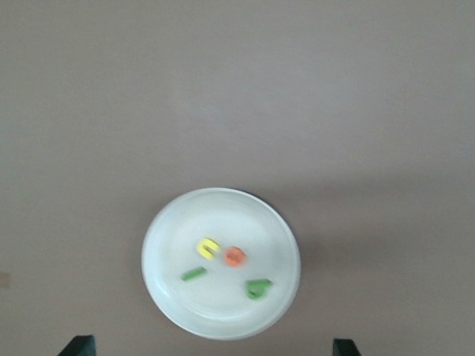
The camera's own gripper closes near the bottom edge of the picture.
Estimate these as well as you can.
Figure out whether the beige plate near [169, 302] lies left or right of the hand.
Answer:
left
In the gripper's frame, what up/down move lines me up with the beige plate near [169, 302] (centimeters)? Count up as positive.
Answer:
-11.8
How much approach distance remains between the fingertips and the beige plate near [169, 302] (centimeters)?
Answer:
35.6
